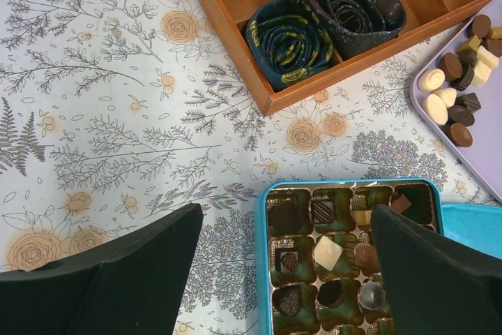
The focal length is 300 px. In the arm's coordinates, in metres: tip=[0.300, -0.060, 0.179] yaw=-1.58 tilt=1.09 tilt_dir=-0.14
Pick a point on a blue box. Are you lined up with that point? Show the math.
Blue box: at (261, 243)
Spot straight below the gripper: (253, 219)
Gap right in the image ~ 0.006 m
Gap up in the image ~ -0.022 m
Image right, in the arm's axes = (cos(yaw), sin(yaw)) = (cos(-1.58), sin(-1.58)) = (-0.009, -1.000)
Image up, in the arm's axes = (-sin(yaw), cos(yaw)) = (1.000, -0.009)
Move = gap right * image right + gap up * image up = 0.006 * (-0.009, -1.000) + (-0.022) * (1.000, -0.009) = (-0.022, -0.006) m
Target = tip + move = (0.300, -0.060) + (-0.022, -0.006) = (0.278, -0.066) m
Distance to move = sqrt((-0.022)**2 + (-0.006)**2) = 0.023 m
Lined up (within 0.02 m)? 0.023 >= 0.02, so no
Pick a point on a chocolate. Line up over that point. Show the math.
Chocolate: at (455, 66)
Spot straight below the gripper: (253, 219)
Gap right in the image ~ 0.254 m
Gap up in the image ~ 0.195 m
Image right, in the arm's axes = (cos(yaw), sin(yaw)) = (cos(-1.58), sin(-1.58)) = (-0.009, -1.000)
Image up, in the arm's axes = (-sin(yaw), cos(yaw)) = (1.000, -0.009)
Move = gap right * image right + gap up * image up = 0.254 * (-0.009, -1.000) + 0.195 * (1.000, -0.009) = (0.193, -0.256) m
Target = tip + move = (0.300, -0.060) + (0.193, -0.256) = (0.493, -0.316) m
Distance to move = sqrt(0.193**2 + (-0.256)**2) = 0.321 m
Lined up to begin with (within 0.02 m)? 0.321 >= 0.02, so no
